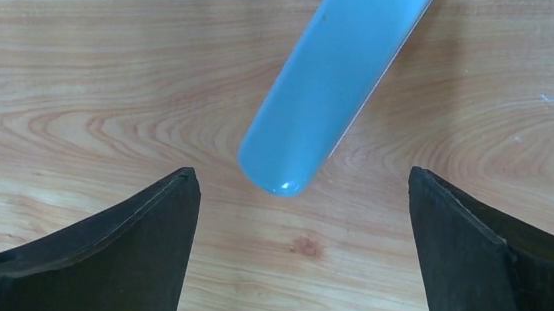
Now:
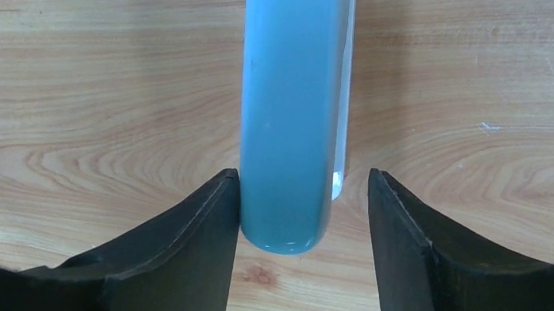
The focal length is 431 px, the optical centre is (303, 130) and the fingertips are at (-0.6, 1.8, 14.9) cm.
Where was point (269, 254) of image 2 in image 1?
[315, 225]
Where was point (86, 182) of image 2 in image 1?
[143, 148]
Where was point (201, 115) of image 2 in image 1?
[259, 83]
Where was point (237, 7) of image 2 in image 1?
out of view
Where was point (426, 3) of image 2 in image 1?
out of view
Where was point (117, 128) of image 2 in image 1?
[177, 95]
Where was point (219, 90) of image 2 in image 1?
[278, 59]
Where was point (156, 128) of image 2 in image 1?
[215, 95]
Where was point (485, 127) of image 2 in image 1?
[544, 99]
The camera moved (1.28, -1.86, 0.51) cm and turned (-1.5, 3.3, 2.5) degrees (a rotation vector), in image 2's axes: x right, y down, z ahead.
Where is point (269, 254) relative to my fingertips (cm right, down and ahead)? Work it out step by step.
Match in image 1: (315, 225)
Lens distortion: small
Corrected for the turn = (315, 225) rotated by (1.5, -3.3, -2.5) degrees = (294, 213)
Shift in y = 213 - 254 = -41 px
Pixels from centre = 213 - 130 = 83 px
Depth = (focal length × move down - pixels from centre × move ahead) / shift = (431 × (-1.86) - 83 × 0.51) / (-41) = (-801.66 - 42.33) / (-41) = -843.99 / (-41) = 20.6 cm
Right of the camera = (x - centre x) × depth / focal length = (269 - 303) × 20.6 / 431 = -1.6 cm
Down from the camera = (y - centre y) × depth / focal length = (254 - 130) × 20.6 / 431 = 5.9 cm
Offset = (right, down, depth) - fingertips = (-1.6, 5.9, 20.6) - (-0.6, 1.8, 14.9) = (-1.0, 4.1, 5.7) cm
Between the fingers? no
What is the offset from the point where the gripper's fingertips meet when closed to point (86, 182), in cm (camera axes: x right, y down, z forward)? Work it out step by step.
Match in image 1: (143, 148)
Lens distortion: small
Corrected for the turn = (143, 148) rotated by (1.5, -3.3, -2.5) degrees = (115, 145)
Shift in y = 145 - 182 = -37 px
Pixels from centre = 145 - 130 = 15 px
Depth = (focal length × move down - pixels from centre × move ahead) / shift = (431 × (-1.86) - 15 × 0.51) / (-37) = (-801.66 - 7.65) / (-37) = -809.31 / (-37) = 21.9 cm
Right of the camera = (x - centre x) × depth / focal length = (86 - 303) × 21.9 / 431 = -11.0 cm
Down from the camera = (y - centre y) × depth / focal length = (182 - 130) × 21.9 / 431 = 2.6 cm
Offset = (right, down, depth) - fingertips = (-11.0, 2.6, 21.9) - (-0.6, 1.8, 14.9) = (-10.4, 0.8, 7.0) cm
Between the fingers? no
